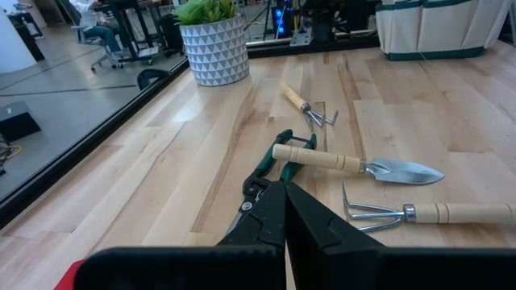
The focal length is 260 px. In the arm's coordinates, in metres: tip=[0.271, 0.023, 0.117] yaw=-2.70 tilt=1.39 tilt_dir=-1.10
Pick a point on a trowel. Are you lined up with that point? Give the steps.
Trowel: at (389, 170)
Where the gripper would land if lowered straight down: below the picture
Gap right in the picture ≈ 0.112 m
Gap up in the picture ≈ 0.136 m
Picture right, in the arm's axes = (cos(yaw), sin(yaw)) = (cos(-2.70), sin(-2.70)) = (-0.904, -0.427)
Picture up, in the arm's axes = (-sin(yaw), cos(yaw)) = (0.427, -0.904)
Move = gap right × picture right + gap up × picture up = 0.112 × (-0.904, -0.427) + 0.136 × (0.427, -0.904) = (-0.043, -0.171) m
Target = tip + move = (0.271, 0.023) + (-0.043, -0.171) = (0.228, -0.148) m
Length of the move = √((-0.043)² + (-0.171)²) = 0.176 m
Lined up (within 0.02 m)? 0.176 ≥ 0.02, so no
